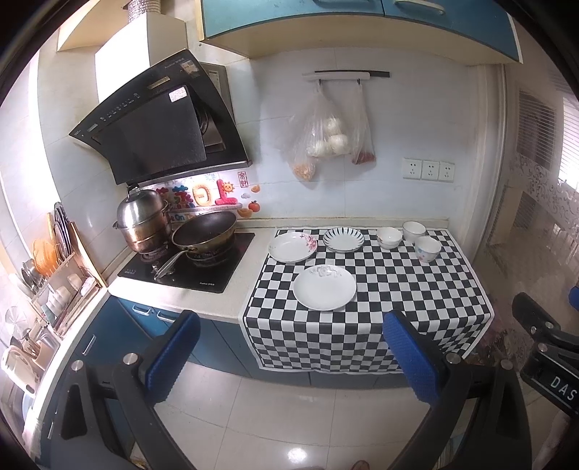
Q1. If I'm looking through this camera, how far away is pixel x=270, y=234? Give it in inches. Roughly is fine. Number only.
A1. 39

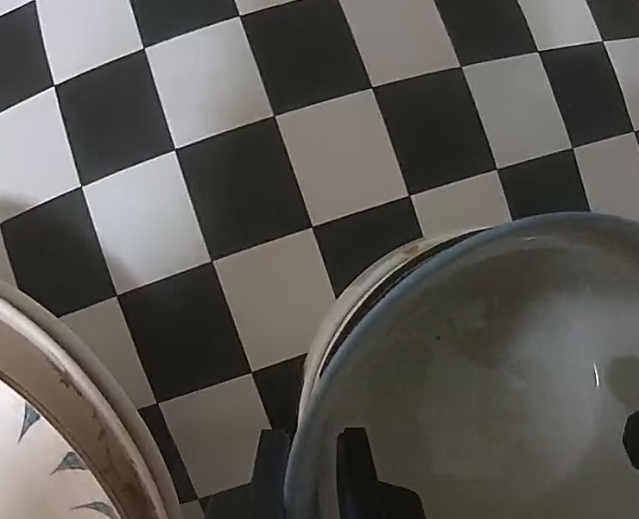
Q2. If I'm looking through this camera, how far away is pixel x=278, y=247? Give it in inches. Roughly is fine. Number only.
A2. 7

